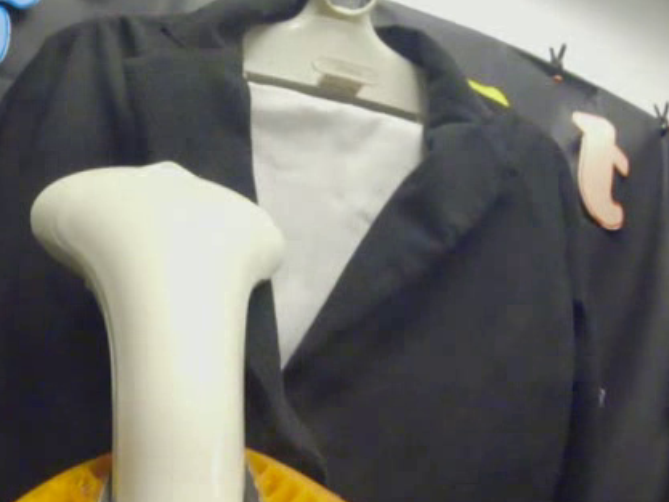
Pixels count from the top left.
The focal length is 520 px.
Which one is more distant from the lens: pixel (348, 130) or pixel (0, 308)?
pixel (348, 130)

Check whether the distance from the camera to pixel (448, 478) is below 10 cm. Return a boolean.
false

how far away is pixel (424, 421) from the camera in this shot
24.3 cm

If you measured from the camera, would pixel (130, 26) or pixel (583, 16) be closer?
pixel (130, 26)

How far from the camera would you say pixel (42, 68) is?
26.3 cm

